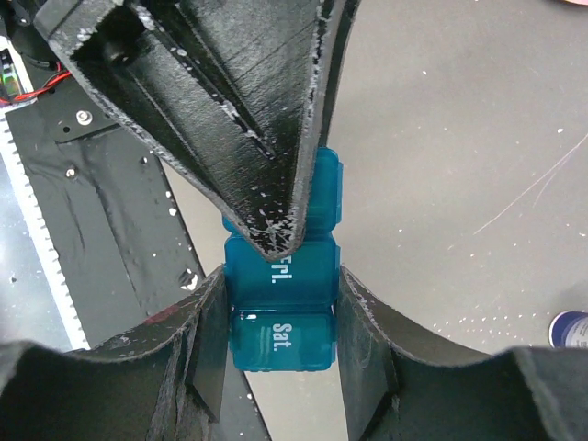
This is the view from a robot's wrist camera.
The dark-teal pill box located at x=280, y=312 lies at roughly 0.133 meters from the camera.
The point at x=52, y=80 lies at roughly 0.333 meters from the camera.
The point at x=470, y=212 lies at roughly 0.366 meters from the camera.
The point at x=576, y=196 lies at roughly 0.378 meters from the camera.
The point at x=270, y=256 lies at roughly 0.118 meters from the camera.
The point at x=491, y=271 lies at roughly 0.362 meters from the camera.
